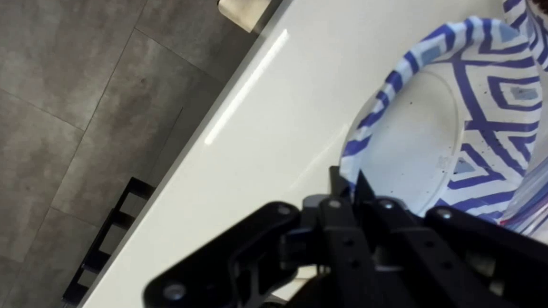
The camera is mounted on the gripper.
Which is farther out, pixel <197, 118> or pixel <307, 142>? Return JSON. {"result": "pixel <197, 118>"}
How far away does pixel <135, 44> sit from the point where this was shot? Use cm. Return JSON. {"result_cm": 109.5}
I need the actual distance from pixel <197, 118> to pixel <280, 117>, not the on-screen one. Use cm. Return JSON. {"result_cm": 100.0}
